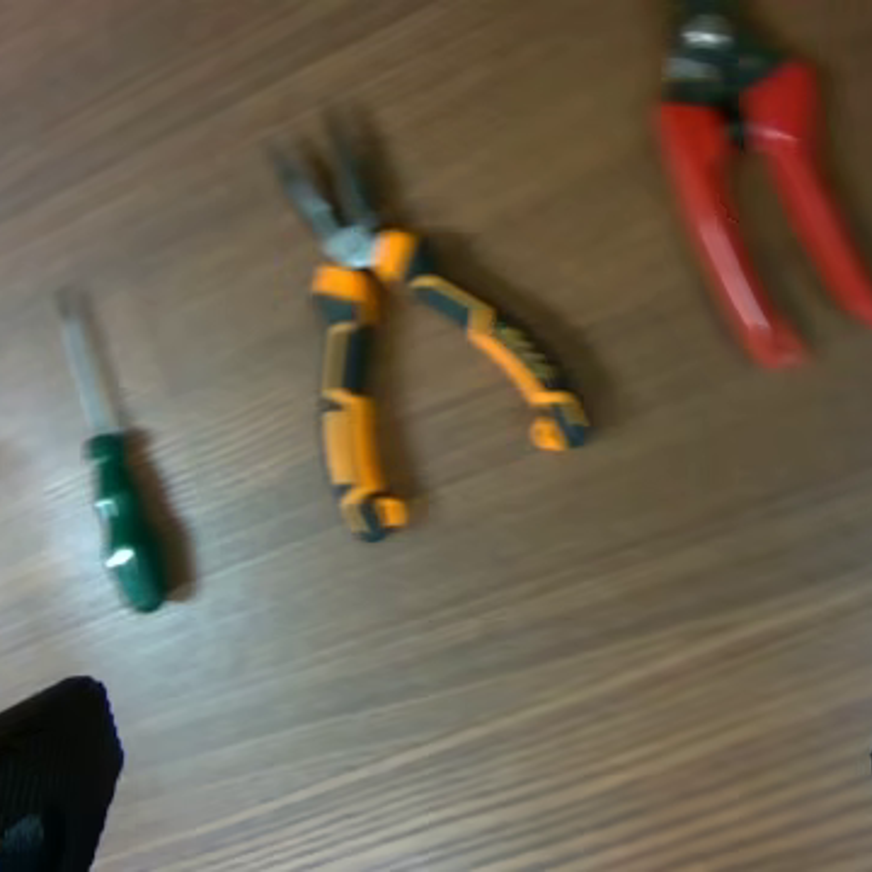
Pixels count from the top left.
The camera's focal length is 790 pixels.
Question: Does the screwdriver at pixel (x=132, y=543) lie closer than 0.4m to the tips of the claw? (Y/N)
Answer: Y

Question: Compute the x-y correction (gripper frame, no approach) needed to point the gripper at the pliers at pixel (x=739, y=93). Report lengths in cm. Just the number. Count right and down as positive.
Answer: 7.9, -6.6

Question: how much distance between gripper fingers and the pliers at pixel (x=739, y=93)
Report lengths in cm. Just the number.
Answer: 23.8

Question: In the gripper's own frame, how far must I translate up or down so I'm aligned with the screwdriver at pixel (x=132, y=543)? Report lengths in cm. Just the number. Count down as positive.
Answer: 9.7

